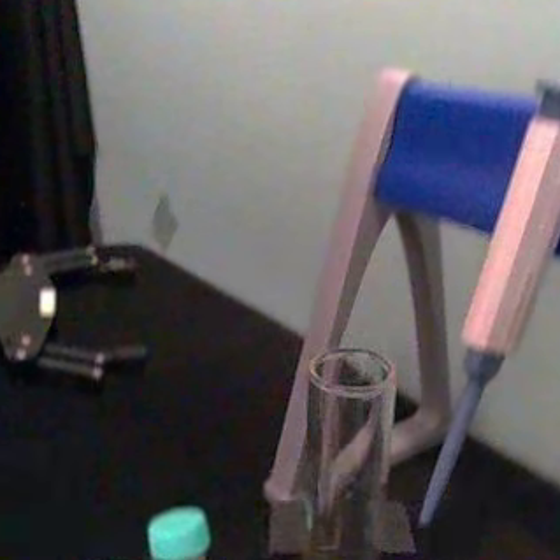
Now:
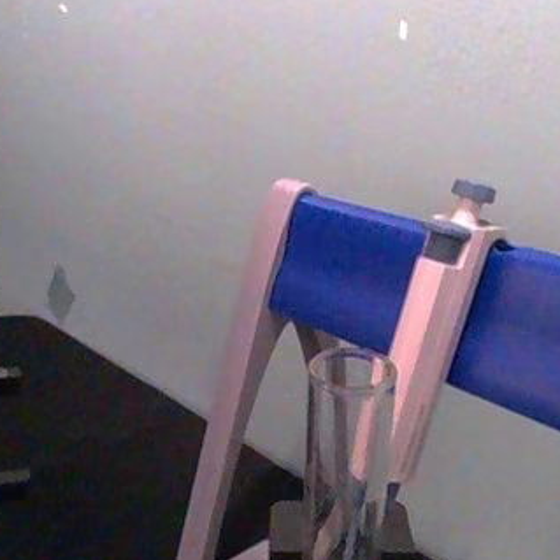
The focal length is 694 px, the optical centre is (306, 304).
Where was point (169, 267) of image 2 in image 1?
[270, 188]
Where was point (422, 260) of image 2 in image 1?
[533, 126]
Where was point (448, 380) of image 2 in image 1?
[558, 249]
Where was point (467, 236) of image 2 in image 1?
out of view
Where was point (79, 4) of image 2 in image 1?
out of view
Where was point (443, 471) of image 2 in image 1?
[544, 378]
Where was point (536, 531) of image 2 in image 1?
out of view
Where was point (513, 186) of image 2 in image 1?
out of view
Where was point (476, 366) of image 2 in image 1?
out of view
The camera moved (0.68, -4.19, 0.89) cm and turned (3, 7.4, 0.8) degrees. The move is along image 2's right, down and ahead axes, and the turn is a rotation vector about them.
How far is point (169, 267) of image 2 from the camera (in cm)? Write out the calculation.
In image 1: (270, 188)
Lens distortion: small
Corrected for the turn = (270, 188) rotated by (-3, -7.4, -0.8) degrees = (178, 225)
Shift in y = 225 − 267 = -42 px
Pixels from centre = 225 − 304 = -79 px
Depth = (focal length × move down − pixels from centre × move ahead) / shift = (694 × (-4.19) − (-79) × 0.89) / (-42) = (-2907.86 − (-70.31)) / (-42) = -2837.55 / (-42) = 67.6 cm
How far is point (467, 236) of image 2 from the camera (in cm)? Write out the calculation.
In image 1: out of view, so can't triangulate
Depth ≈ 28.2 cm
